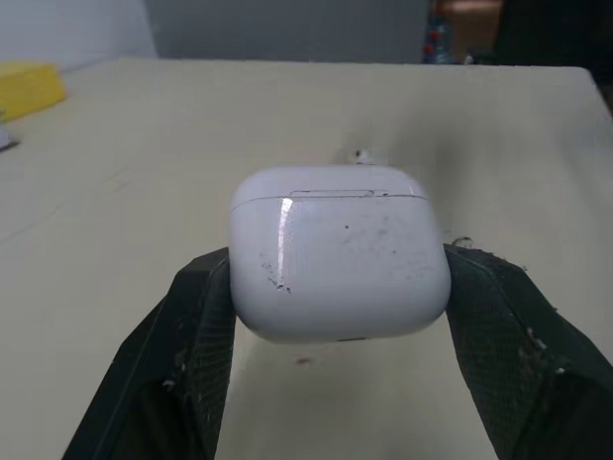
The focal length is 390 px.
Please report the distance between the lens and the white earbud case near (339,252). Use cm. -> 8.2
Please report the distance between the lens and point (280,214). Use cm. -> 8.7
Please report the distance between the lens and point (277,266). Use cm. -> 8.0
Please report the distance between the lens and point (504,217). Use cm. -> 23.5
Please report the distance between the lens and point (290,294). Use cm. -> 7.8
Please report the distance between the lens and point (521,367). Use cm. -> 6.3
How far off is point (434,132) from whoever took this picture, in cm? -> 34.4
